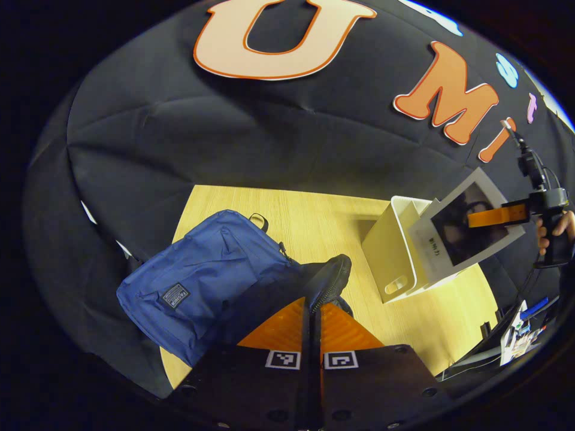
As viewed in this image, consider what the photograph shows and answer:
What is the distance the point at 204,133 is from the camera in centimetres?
39.7

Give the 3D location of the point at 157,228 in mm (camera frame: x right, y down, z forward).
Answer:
(-468, 51, 574)

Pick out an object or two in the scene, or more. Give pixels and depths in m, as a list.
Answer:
- bag (200, 269): 0.296 m

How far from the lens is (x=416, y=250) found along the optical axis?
0.41m

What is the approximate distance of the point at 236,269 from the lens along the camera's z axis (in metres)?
0.32

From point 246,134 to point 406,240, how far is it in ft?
1.73

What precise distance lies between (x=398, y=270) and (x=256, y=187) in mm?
500

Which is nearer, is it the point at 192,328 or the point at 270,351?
the point at 270,351

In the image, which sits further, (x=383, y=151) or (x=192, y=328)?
(x=383, y=151)

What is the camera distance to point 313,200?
2.083ft

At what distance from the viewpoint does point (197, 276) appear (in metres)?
0.29

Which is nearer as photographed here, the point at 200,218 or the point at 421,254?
the point at 421,254

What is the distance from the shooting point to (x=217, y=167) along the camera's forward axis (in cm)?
51.9

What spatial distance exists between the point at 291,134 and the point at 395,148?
0.30 metres

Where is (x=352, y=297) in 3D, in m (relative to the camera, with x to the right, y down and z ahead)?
(0.156, 0.232, 0.413)

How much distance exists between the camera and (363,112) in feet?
1.17

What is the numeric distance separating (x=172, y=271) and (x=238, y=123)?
0.38 m

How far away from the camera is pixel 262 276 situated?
1.056 ft
